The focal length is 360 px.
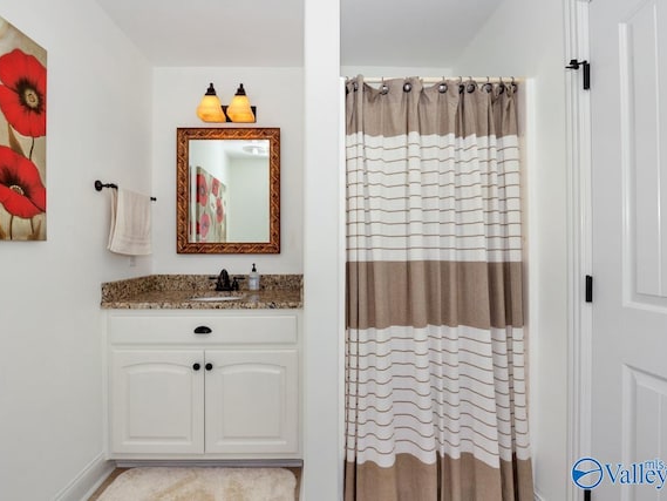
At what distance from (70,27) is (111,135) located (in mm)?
539

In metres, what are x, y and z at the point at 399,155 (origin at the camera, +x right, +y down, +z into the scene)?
(0.29, -0.43, 1.63)

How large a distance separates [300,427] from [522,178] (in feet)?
5.60

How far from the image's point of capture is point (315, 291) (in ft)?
4.97

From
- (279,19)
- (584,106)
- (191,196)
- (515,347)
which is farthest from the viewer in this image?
(191,196)

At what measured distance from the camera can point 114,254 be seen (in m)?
2.06

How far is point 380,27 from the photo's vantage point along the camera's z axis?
2175 millimetres

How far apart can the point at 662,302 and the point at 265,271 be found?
212 cm

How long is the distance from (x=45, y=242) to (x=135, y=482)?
1.35 m

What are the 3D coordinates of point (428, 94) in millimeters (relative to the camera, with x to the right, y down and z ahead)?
(426, -705, 1633)

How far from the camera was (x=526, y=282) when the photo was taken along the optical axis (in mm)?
1651

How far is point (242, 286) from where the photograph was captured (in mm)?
2577

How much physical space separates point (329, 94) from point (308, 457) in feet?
5.05

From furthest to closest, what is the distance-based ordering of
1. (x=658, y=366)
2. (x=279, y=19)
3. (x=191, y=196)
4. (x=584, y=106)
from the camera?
(x=191, y=196) → (x=279, y=19) → (x=584, y=106) → (x=658, y=366)

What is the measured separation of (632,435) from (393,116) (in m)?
1.46

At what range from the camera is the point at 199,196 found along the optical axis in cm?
258

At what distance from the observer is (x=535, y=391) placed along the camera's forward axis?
5.35ft

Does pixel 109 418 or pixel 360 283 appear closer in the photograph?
pixel 360 283

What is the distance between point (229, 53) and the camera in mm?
2394

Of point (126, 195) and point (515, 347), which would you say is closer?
point (515, 347)

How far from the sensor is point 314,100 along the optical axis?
4.91 feet

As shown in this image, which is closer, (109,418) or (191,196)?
(109,418)

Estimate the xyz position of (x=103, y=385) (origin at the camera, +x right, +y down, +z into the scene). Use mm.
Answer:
(-1261, 739, 1897)
